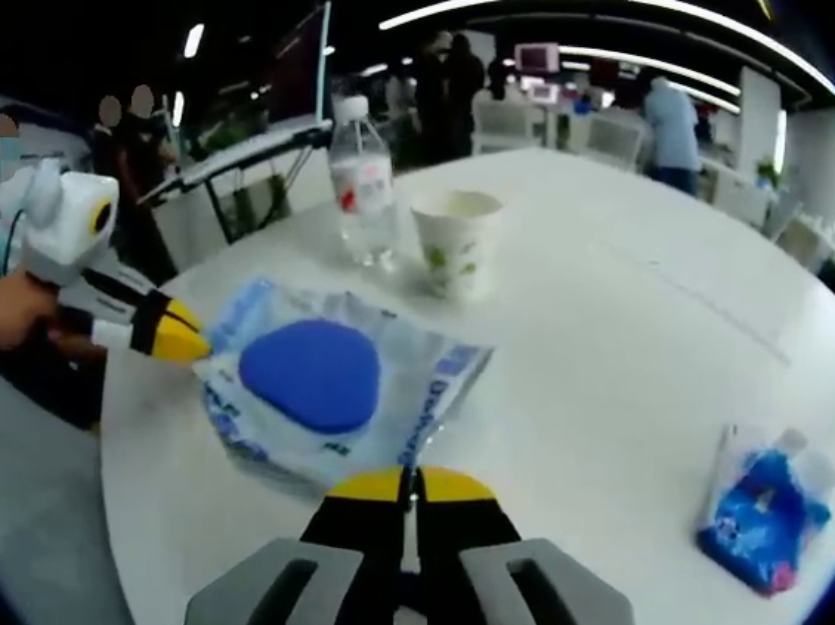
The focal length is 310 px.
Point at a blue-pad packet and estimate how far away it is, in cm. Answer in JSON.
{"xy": [429, 368], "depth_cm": 17.7}
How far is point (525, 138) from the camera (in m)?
1.950
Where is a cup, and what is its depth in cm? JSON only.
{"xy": [458, 220], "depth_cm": 21.2}
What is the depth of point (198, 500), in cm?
14.9
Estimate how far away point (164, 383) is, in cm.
23.2
